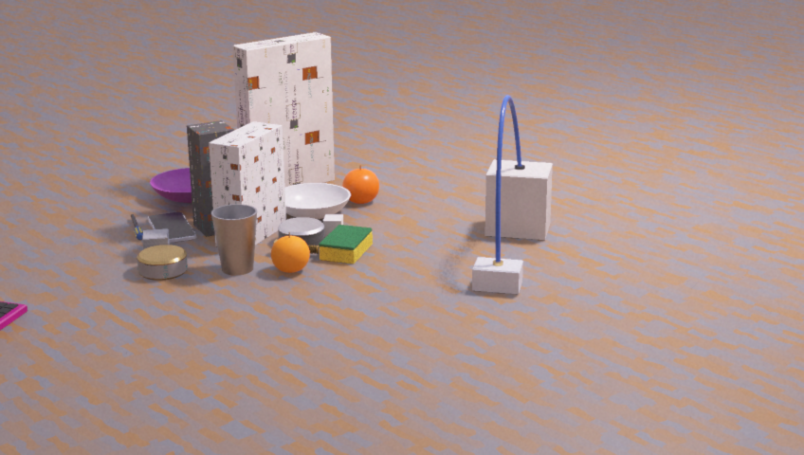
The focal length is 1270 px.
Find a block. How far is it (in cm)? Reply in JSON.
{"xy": [332, 223], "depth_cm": 235.3}
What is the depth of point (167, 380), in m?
1.836
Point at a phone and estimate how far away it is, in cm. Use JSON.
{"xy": [173, 226], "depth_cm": 240.3}
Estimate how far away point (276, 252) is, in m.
2.179
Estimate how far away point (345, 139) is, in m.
2.945
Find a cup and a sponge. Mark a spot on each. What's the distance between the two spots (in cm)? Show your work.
Cup: at (235, 237), depth ≈ 216.4 cm
Sponge: at (345, 244), depth ≈ 224.3 cm
Difference in the image plane ≈ 18.5 cm
Depth difference = 224.3 - 216.4 = 7.9 cm
Total distance = sqrt(difference in the image plane^2 + depth difference^2) = sqrt(18.5^2 + 7.9^2) = 20.1 cm
